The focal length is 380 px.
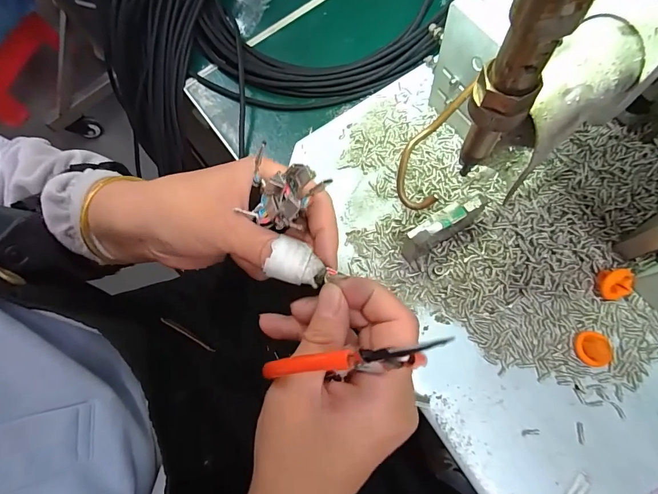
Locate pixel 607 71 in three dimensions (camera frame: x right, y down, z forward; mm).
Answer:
(101, -63, 136)

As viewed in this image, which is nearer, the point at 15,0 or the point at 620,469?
the point at 620,469

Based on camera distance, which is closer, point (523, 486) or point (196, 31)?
point (523, 486)

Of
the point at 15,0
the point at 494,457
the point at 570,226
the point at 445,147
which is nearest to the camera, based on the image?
the point at 494,457

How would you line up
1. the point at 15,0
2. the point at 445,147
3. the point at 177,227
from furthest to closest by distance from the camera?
1. the point at 15,0
2. the point at 445,147
3. the point at 177,227

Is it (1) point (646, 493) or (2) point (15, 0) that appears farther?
(2) point (15, 0)

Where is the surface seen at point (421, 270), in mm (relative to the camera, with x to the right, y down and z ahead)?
(60, 15, 244)

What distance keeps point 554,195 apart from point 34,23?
1598 millimetres

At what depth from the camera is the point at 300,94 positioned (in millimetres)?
311

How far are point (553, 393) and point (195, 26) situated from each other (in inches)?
15.32

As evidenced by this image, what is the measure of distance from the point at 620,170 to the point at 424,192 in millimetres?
130

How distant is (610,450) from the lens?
0.208m

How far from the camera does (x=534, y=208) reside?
0.807 feet

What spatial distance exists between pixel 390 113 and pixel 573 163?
0.431ft

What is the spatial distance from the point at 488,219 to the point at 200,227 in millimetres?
179

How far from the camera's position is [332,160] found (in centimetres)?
27.8

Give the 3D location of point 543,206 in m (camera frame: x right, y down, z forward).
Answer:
(0.141, -0.027, 0.247)

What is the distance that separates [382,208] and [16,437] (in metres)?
0.232

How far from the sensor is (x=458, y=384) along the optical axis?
224 mm

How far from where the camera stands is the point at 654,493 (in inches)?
7.88

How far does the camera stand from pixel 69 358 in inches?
7.72

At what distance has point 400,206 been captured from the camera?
261mm

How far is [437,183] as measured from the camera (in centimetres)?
26.0
